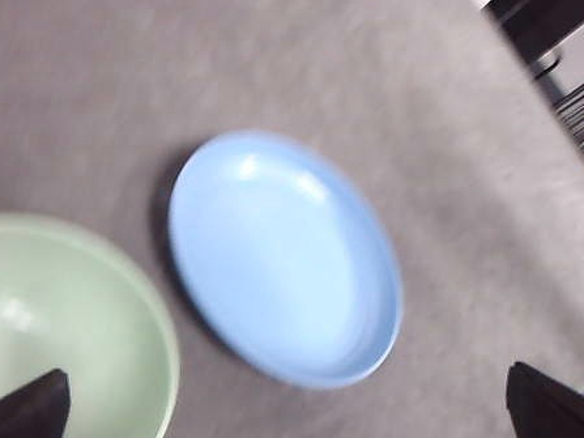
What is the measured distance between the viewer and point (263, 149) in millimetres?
465

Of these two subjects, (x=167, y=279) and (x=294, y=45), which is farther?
(x=294, y=45)

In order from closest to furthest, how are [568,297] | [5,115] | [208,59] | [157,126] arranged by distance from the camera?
[5,115] < [157,126] < [208,59] < [568,297]

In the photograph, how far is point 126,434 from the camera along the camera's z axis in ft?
0.921

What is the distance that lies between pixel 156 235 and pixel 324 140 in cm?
22.5

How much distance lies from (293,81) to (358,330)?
0.843ft

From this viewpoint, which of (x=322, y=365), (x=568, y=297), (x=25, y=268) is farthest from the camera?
(x=568, y=297)

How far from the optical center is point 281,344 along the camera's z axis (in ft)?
1.313

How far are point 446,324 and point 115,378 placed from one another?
326mm

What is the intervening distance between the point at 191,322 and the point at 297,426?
0.320 ft

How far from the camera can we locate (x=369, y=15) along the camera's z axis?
74.8 centimetres

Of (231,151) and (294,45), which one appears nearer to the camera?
(231,151)

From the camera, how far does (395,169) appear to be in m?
0.609

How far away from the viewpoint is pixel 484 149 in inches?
29.79

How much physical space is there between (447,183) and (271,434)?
0.385 meters

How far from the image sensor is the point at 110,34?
0.458 metres

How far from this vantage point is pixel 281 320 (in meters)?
0.412

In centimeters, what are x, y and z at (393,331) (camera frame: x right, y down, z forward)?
(7.7, 8.5, 44.3)

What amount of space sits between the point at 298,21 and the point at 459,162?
245mm

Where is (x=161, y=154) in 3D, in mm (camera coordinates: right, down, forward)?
(-94, -46, 428)

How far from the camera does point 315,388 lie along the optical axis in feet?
1.335

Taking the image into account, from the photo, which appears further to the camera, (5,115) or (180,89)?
(180,89)

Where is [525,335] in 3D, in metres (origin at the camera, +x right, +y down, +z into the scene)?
(0.238, 0.119, 0.603)
